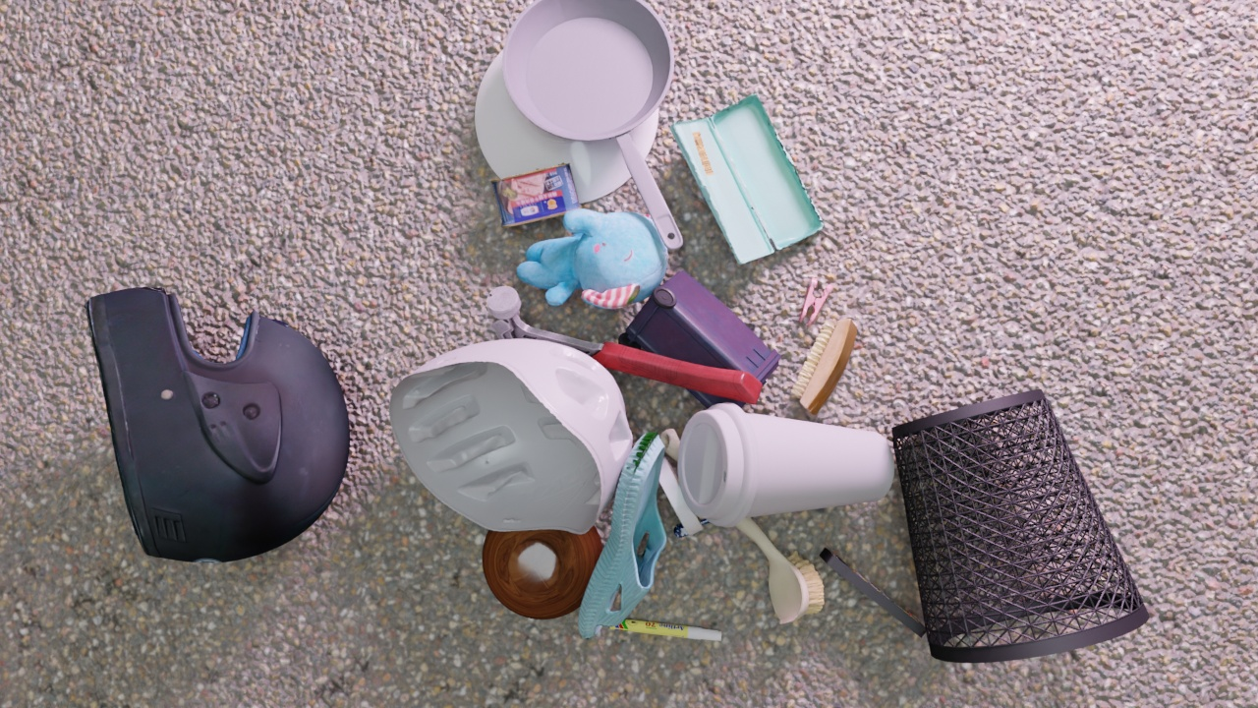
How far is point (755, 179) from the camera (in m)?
1.046
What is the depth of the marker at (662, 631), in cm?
107.3
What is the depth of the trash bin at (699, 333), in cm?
103.8
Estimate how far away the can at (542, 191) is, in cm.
108.1
